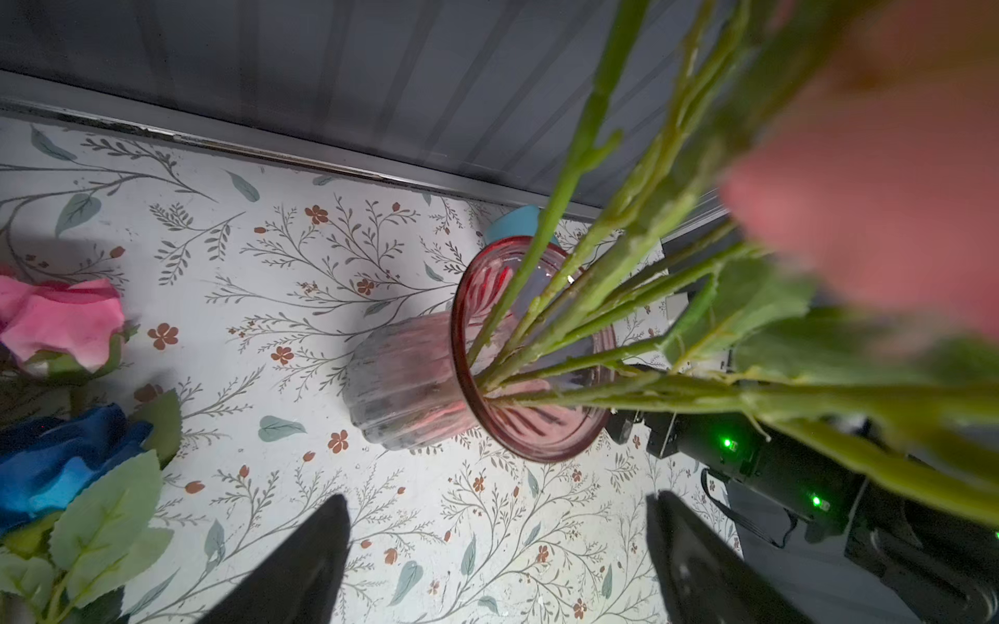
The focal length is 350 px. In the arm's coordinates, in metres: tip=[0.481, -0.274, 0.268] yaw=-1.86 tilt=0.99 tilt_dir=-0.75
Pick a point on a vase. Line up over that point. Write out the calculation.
Vase: at (414, 399)
Where the gripper would land: (330, 475)
Offset right in the picture ~ 0.017 m
Offset up in the picture ~ 0.042 m
Picture right, in the arm's axes = (cos(yaw), sin(yaw)) = (cos(-1.86), sin(-1.86)) = (-0.285, -0.958)
Picture up, in the arm's axes = (-sin(yaw), cos(yaw)) = (0.958, -0.285)
Move = offset right * picture right + offset up * picture up = 0.017 * (-0.285, -0.958) + 0.042 * (0.958, -0.285) = (0.035, -0.028) m
Target = tip + move = (0.481, -0.274) + (0.035, -0.028) = (0.516, -0.302) m
Distance to move = sqrt(0.035**2 + (-0.028)**2) = 0.045 m
Already lined up (within 0.02 m)? 0.045 >= 0.02, so no
